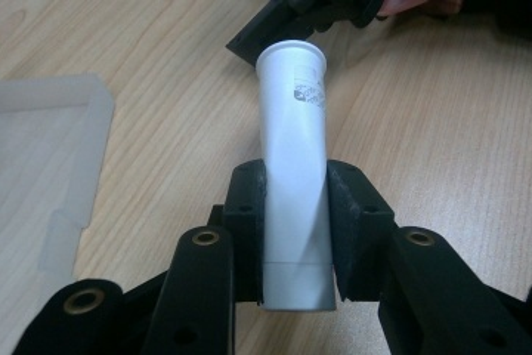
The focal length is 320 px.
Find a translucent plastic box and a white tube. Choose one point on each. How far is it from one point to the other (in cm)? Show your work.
Translucent plastic box: at (18, 161), depth ≈ 15.9 cm
White tube: at (291, 178), depth ≈ 9.1 cm
Offset across the image ≈ 13.1 cm
Depth offset = 15.9 − 9.1 = 6.8 cm
Total distance = √(offset across the image² + depth offset²) = √(13.1² + 6.8²) = 14.8 cm
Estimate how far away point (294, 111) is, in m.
0.091
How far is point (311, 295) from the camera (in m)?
0.080
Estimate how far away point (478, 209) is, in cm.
13.3
